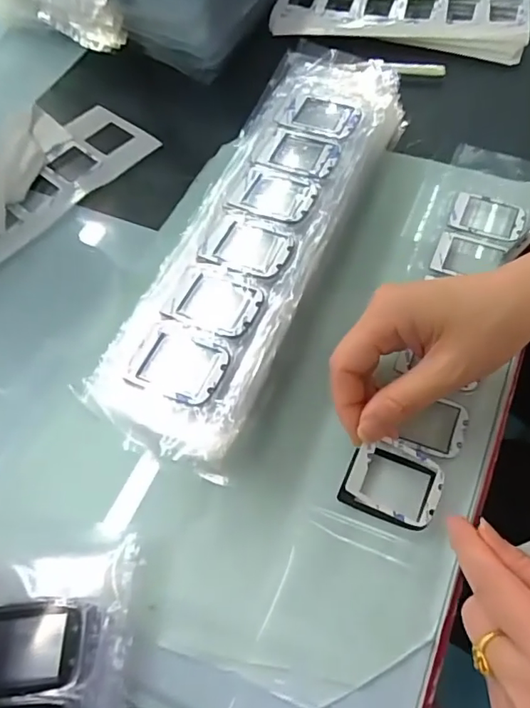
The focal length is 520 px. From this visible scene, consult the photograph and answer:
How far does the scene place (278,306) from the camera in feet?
0.956

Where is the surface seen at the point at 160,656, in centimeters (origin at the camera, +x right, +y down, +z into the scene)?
(-4.9, 15.0, 27.6)

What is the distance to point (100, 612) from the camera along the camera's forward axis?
0.936 ft

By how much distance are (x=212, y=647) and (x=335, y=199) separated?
259mm

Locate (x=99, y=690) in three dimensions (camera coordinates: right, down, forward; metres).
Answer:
(-0.076, 0.160, 0.270)

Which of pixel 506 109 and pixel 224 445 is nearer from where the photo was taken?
pixel 224 445

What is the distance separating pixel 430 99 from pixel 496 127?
85mm

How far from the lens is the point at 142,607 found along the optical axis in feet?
0.944

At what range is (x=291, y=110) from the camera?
14.36 inches

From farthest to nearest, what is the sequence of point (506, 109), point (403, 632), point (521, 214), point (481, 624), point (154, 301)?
point (506, 109) > point (521, 214) > point (154, 301) > point (403, 632) > point (481, 624)

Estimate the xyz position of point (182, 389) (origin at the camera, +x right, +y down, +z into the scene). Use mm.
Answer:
(-40, 18, 279)

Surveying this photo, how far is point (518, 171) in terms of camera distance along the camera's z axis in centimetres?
37.7

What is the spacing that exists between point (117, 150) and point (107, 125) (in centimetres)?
4.2

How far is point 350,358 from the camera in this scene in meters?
0.258

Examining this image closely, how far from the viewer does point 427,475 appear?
0.925ft

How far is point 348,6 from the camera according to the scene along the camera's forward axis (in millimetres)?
488

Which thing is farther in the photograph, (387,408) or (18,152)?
(18,152)

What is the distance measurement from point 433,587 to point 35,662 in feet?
0.645

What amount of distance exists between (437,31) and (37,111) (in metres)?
0.367

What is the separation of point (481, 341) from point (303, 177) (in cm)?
16.1

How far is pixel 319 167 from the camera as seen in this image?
0.336 m

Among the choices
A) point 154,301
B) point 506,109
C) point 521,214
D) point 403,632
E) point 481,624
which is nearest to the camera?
point 481,624

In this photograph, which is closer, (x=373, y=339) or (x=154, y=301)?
(x=373, y=339)
